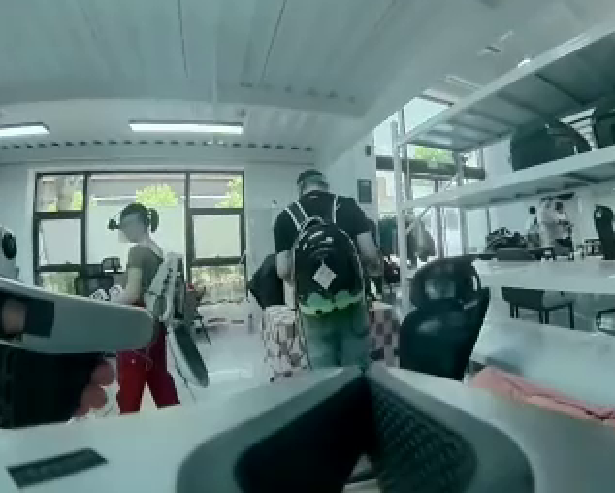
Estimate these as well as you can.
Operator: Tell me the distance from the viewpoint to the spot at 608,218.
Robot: 1.83 metres
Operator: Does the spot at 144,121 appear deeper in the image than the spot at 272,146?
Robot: no
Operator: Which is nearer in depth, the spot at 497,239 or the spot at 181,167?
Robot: the spot at 497,239
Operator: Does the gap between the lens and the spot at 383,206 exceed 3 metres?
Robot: yes
